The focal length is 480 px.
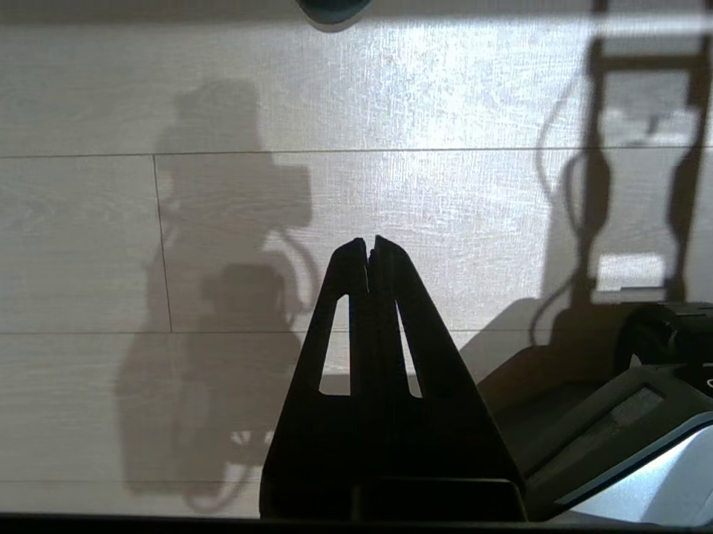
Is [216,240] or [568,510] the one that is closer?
[568,510]

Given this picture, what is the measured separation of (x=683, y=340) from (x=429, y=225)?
0.815 feet

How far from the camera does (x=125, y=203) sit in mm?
495

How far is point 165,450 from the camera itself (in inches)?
22.29

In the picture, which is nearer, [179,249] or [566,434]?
[566,434]

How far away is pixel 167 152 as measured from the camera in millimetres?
485

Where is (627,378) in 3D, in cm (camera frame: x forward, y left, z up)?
(37.1, -20.3, -8.4)

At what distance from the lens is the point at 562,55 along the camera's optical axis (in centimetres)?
47.9

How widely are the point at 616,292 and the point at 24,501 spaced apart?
0.751 meters

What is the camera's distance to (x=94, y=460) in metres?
0.567

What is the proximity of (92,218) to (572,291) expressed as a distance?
0.523m

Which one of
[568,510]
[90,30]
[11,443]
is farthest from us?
[11,443]

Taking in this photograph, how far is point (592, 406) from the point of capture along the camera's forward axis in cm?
37.5

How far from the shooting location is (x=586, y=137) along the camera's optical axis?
1.636 feet

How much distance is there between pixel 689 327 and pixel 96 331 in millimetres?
594

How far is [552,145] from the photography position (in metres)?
0.499

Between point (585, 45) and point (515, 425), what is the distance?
0.379m

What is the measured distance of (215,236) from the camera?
0.508 meters

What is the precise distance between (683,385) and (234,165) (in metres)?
0.422

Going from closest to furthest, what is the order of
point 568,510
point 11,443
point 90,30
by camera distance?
point 568,510
point 90,30
point 11,443

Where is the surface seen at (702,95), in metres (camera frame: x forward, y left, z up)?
(0.493, -0.339, 0.168)

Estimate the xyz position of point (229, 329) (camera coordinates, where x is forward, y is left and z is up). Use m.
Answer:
(0.533, 0.141, -0.070)

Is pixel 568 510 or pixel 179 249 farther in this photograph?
pixel 179 249
